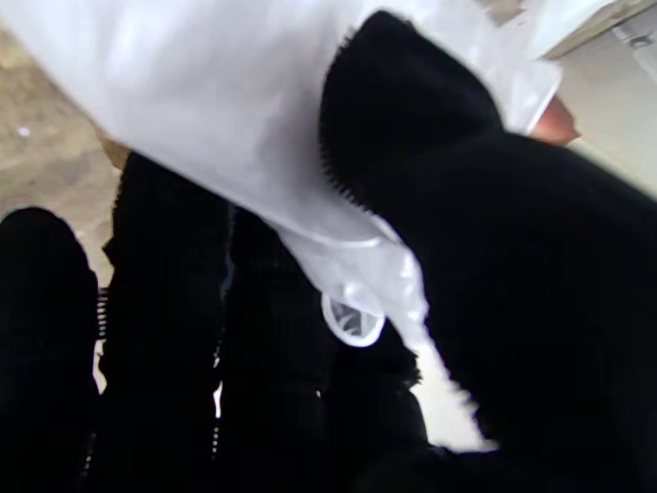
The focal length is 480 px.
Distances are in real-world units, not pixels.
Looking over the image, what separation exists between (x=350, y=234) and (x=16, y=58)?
0.084m

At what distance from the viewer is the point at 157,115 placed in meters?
0.086

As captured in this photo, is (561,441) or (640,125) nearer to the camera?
(561,441)

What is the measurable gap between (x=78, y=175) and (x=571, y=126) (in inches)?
25.62

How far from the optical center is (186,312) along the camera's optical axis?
0.291 ft

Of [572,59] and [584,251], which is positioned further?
[572,59]

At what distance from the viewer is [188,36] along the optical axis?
0.273 feet

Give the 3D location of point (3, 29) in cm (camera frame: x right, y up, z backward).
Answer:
(-6.7, 4.5, -8.9)

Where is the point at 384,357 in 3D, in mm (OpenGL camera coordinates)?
(13, -27, -117)

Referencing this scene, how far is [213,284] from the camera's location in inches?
3.64

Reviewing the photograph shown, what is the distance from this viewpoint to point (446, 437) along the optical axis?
56.7 centimetres

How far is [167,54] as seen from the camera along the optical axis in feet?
0.272

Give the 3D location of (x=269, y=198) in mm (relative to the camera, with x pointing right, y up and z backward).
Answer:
(-12, 10, -95)

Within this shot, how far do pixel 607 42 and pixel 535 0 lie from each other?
20.81 inches

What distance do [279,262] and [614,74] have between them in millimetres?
748

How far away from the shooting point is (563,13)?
11.27 inches

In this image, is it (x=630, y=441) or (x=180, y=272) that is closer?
(x=630, y=441)

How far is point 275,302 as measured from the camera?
9.8cm

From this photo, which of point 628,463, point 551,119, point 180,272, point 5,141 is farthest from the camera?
point 551,119

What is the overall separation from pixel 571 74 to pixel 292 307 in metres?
0.709

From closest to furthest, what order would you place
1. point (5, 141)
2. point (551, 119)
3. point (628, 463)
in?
point (628, 463)
point (5, 141)
point (551, 119)

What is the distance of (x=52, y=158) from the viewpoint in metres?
0.148
